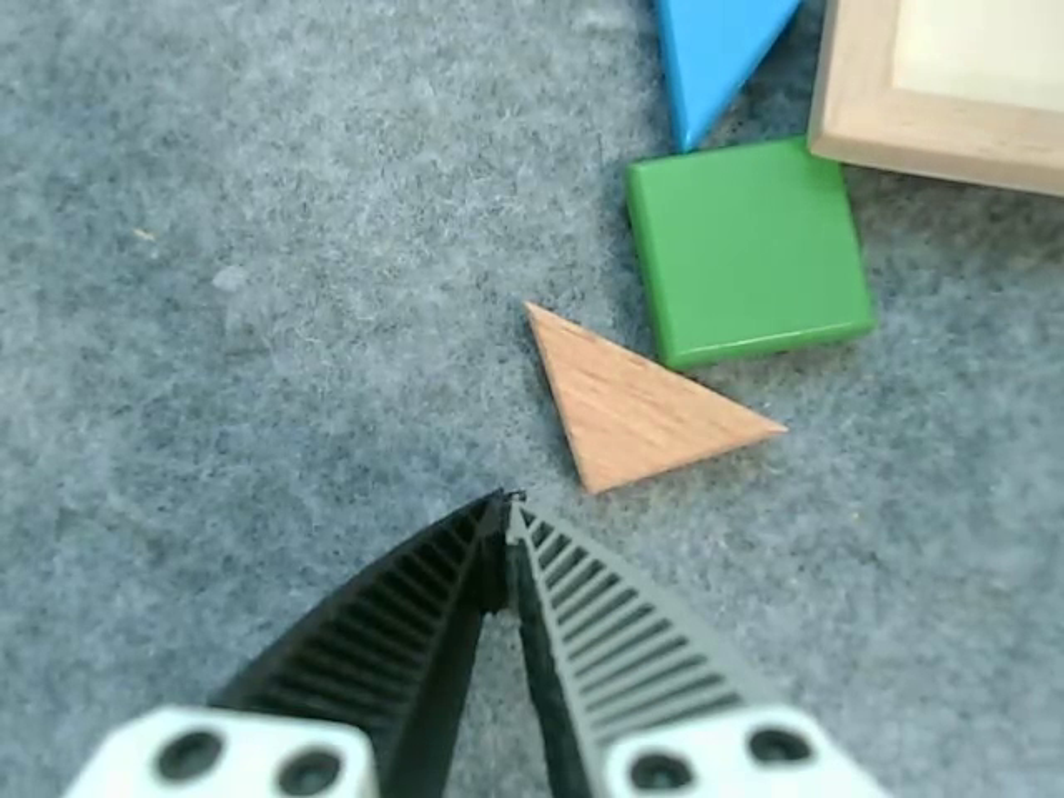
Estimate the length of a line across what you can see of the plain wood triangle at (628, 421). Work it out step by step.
True size ≈ 2.4 cm
Opposite edges: (593, 493), (656, 365)
Size in pixels = sqrt((656 - 593)^2 + (493 - 365)^2) = 143 px
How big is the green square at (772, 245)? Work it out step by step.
True size ≈ 3.6 cm
Opposite edges: (643, 268), (855, 231)
Size in pixels = sqrt((855 - 643)^2 + (268 - 231)^2) = 215 px
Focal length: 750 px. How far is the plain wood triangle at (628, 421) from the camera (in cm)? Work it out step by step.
Distance = focal length * true size / size in pixels = 750 * 2.4 / 143 = 12.6 cm
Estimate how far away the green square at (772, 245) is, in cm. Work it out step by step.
Distance = focal length * true size / size in pixels = 750 * 3.6 / 215 = 12.6 cm
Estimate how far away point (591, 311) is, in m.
0.14
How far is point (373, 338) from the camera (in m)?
0.14
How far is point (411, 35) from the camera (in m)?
0.14
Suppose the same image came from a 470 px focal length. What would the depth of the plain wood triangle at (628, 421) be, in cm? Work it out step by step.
Distance = focal length * true size / size in pixels = 470 * 2.4 / 143 = 7.9 cm
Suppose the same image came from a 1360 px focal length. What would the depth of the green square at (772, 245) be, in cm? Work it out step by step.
Distance = focal length * true size / size in pixels = 1360 * 3.6 / 215 = 22.8 cm
